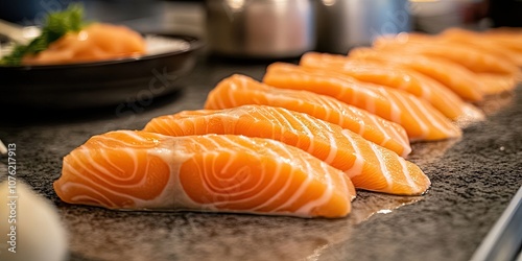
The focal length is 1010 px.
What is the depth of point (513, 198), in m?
0.340
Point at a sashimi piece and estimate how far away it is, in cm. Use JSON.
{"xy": [202, 176], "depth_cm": 33.0}
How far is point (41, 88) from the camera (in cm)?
43.1
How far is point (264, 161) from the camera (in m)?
0.327
